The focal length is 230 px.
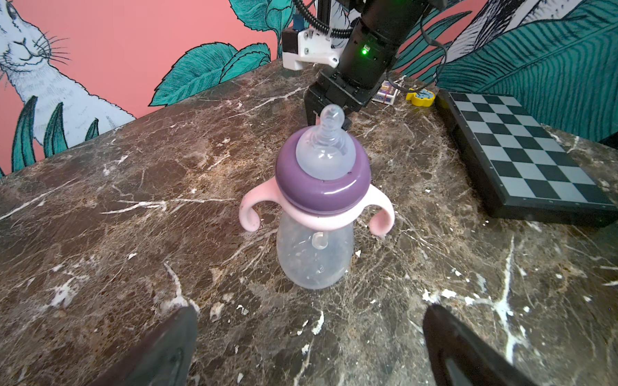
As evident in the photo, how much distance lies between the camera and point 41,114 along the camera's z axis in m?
0.358

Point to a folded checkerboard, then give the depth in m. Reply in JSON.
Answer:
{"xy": [518, 151], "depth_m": 0.359}

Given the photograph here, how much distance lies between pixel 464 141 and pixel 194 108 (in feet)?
1.626

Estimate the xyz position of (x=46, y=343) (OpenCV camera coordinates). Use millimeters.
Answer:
(-238, 128, 213)

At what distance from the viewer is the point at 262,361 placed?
212mm

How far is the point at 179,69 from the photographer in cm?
48.1

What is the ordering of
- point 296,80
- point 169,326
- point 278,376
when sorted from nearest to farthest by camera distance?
point 169,326
point 278,376
point 296,80

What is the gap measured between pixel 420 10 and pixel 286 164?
0.206 m

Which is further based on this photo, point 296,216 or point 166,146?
point 166,146

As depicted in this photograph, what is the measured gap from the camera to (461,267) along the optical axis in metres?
0.272

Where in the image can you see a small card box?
[384,96]

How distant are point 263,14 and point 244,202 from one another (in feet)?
1.884

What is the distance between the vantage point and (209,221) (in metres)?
0.297

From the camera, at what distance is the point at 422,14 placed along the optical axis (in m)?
0.232

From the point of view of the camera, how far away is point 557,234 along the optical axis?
304 millimetres

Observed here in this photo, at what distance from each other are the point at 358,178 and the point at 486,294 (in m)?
0.220

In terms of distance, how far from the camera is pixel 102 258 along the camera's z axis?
26.2 centimetres

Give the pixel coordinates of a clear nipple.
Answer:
[325, 158]

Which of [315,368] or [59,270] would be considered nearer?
[315,368]

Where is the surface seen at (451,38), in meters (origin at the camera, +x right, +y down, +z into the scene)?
(0.339, -0.345, 0.544)
